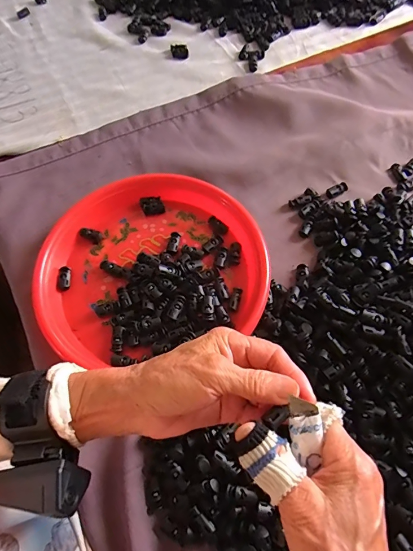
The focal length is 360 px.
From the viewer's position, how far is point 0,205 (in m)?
0.470

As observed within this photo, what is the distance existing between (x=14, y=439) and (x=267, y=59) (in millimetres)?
620

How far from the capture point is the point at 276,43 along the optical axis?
603mm

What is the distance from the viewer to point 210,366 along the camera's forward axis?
229 millimetres

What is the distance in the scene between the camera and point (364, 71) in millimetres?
569

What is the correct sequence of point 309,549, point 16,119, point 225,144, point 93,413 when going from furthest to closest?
point 16,119, point 225,144, point 93,413, point 309,549

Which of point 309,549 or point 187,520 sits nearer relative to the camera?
point 309,549

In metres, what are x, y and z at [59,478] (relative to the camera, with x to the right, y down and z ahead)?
(-0.095, 0.131, 0.232)

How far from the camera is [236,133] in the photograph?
0.504 m

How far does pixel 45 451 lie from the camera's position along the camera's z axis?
0.819 feet

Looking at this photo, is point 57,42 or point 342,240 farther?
point 57,42

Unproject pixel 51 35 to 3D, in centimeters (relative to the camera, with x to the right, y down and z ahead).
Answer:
(-27.4, -42.4, 63.6)

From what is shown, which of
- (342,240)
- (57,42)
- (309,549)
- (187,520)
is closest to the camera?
(309,549)

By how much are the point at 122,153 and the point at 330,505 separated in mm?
471

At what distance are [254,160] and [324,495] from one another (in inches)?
15.75

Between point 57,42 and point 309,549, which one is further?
point 57,42

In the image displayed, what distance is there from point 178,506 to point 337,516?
17.2cm

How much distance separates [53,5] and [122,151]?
40.7 centimetres

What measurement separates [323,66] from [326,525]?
611 mm

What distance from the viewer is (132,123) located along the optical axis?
528 mm

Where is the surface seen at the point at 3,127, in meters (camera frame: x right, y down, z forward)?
(-0.307, -0.224, 0.544)

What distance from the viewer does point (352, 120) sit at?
492mm

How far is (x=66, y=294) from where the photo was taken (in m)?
0.417
